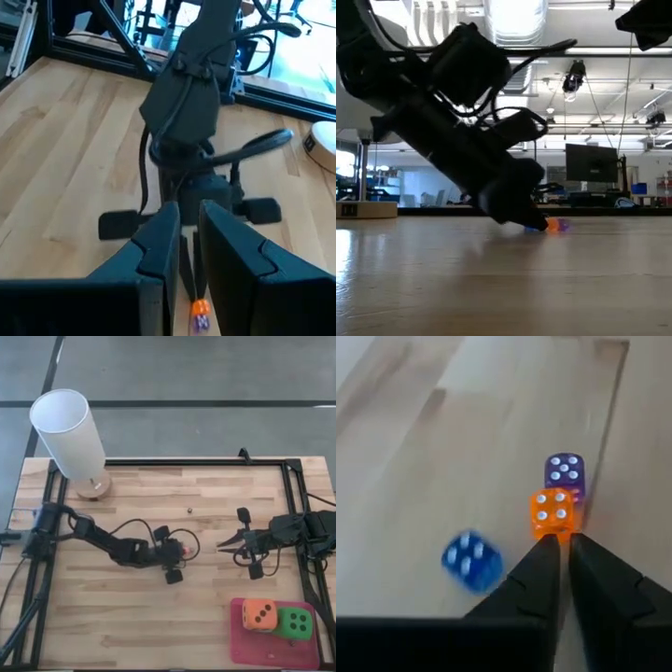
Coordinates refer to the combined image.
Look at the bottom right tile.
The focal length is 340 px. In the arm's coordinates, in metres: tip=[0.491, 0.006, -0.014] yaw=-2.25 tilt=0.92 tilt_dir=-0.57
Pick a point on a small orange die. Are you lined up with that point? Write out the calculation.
Small orange die: at (553, 513)
Going straight down, the gripper lands at: (566, 549)
Error right in the image ≈ -0.003 m
Error up in the image ≈ 0.008 m
Image right, in the arm's axes = (cos(yaw), sin(yaw)) = (cos(-2.25), sin(-2.25)) = (-0.628, -0.778)
Image up, in the arm's axes = (-sin(yaw), cos(yaw)) = (0.778, -0.628)
Move = error right × image right + error up × image up = -0.003 × (-0.628, -0.778) + 0.008 × (0.778, -0.628) = (0.008, -0.003) m
Target = tip + move = (0.491, 0.006) + (0.008, -0.003) = (0.499, 0.003) m
Distance to move = √(0.008² + (-0.003)²) = 0.009 m
Lined up (within 0.02 m)? 0.009 < 0.02, so yes
